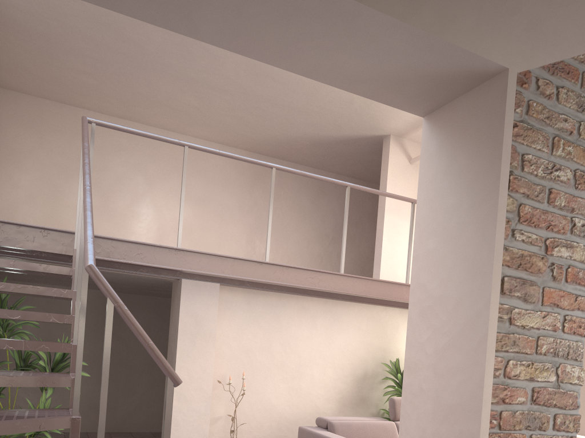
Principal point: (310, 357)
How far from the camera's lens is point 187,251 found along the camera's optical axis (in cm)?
477

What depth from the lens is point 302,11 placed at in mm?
1316

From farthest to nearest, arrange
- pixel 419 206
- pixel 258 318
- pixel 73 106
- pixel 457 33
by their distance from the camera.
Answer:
pixel 73 106 → pixel 258 318 → pixel 419 206 → pixel 457 33

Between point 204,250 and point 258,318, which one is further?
point 204,250

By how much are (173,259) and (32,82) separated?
3.31m

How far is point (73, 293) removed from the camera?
143 inches

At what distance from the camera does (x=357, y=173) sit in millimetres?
8191

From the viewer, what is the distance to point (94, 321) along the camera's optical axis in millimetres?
7324

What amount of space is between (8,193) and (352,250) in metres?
4.88

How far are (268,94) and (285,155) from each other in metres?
1.83

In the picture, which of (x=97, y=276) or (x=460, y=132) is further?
(x=97, y=276)

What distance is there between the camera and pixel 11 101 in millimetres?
6258

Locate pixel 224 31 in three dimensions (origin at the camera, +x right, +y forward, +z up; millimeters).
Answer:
(-234, 1422, 897)

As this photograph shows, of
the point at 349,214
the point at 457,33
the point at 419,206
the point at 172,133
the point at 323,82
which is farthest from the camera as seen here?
the point at 349,214

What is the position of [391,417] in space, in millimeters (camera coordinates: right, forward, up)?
(892, 5662, -664)

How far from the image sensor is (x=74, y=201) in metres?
6.62

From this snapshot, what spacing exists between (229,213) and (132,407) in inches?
125

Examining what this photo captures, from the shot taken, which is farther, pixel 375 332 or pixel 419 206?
pixel 375 332

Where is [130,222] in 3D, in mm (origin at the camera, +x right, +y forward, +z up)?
(-2402, 6930, 1810)

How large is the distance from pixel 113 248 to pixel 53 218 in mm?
2661

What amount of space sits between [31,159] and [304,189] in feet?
12.3

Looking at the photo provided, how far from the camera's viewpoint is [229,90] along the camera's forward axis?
5.85 meters

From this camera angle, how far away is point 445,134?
173 centimetres
